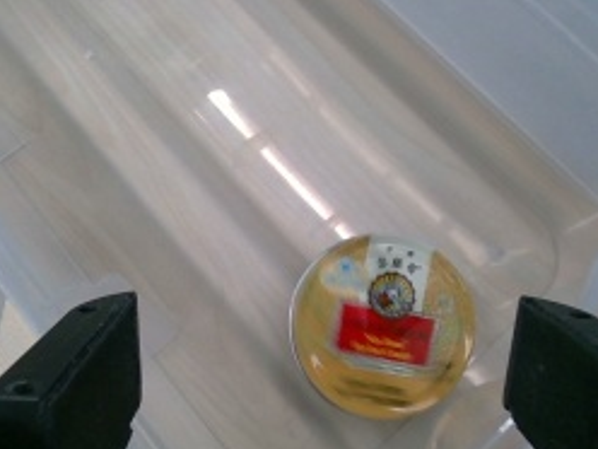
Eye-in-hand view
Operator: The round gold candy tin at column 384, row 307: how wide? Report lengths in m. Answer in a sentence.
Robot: The round gold candy tin at column 384, row 307 has a width of 0.06 metres.
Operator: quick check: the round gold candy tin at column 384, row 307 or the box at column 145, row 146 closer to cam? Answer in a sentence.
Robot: For the round gold candy tin at column 384, row 307 versus the box at column 145, row 146, closer to the camera is the round gold candy tin.
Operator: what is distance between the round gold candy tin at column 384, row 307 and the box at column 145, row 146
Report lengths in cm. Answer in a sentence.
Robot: The distance of the round gold candy tin at column 384, row 307 from the box at column 145, row 146 is about 14 centimetres.
